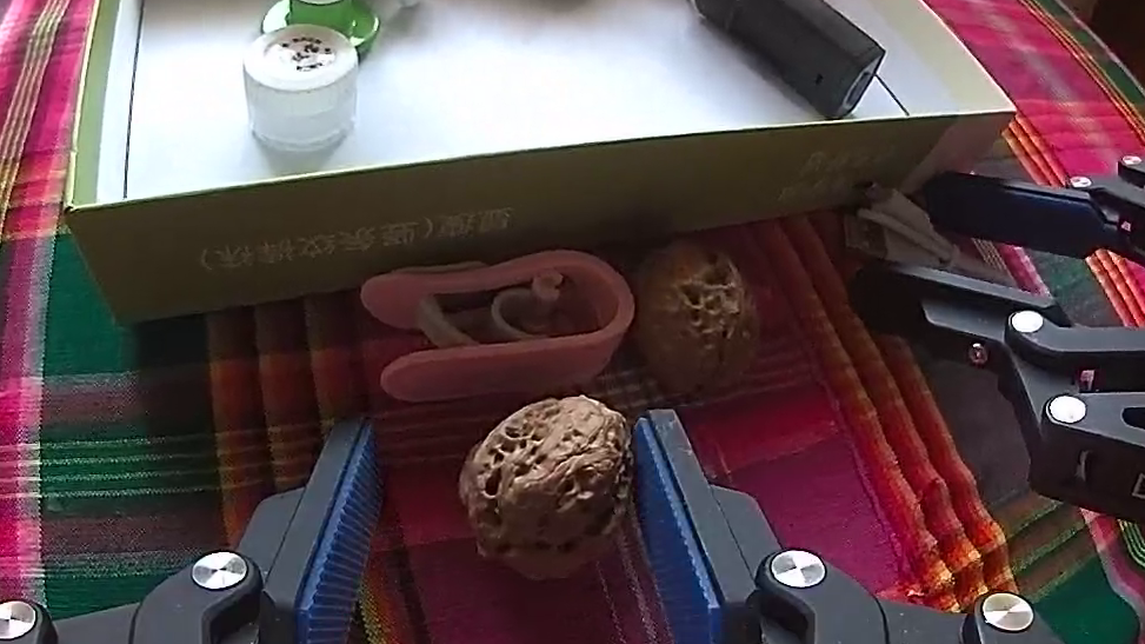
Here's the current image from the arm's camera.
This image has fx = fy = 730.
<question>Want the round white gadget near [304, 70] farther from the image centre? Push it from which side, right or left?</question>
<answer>right</answer>
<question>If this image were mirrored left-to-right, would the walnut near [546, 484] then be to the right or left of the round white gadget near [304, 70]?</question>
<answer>left</answer>
